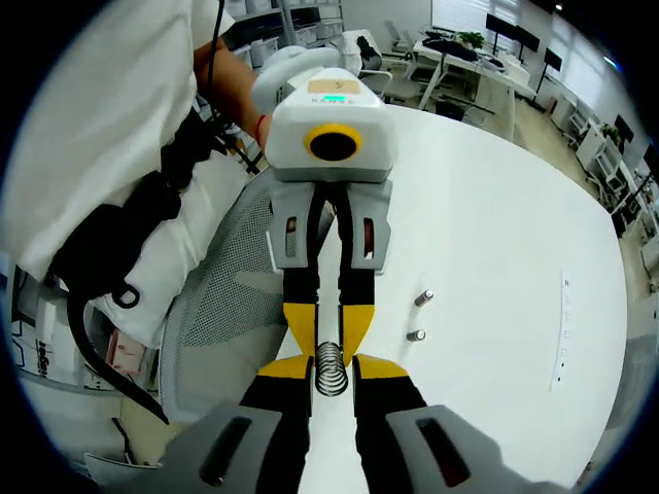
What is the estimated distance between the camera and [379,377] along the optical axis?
3.17 inches

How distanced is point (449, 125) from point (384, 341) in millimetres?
668

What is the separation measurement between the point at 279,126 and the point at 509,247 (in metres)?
0.484

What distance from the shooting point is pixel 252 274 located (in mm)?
344

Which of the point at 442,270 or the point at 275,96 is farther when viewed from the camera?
the point at 442,270

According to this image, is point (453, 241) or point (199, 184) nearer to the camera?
point (199, 184)

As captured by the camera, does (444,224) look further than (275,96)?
Yes

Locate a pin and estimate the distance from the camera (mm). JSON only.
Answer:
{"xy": [423, 297], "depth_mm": 299}

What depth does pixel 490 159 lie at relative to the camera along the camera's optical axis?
0.462 meters

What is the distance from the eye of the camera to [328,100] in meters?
0.082

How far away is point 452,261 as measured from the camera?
361 mm

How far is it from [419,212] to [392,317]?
8.59 inches

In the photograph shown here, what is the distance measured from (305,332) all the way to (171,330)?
0.751 ft

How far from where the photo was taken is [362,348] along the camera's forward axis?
0.322 metres

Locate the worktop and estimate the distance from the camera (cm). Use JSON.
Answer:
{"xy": [494, 206], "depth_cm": 39.8}

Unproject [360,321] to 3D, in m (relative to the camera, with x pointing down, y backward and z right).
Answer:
(0.043, -0.134, 0.017)

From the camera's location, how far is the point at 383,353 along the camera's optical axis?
31.4 centimetres

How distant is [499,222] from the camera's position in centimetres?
38.1

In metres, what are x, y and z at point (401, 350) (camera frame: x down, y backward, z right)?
(0.153, -0.313, 0.108)
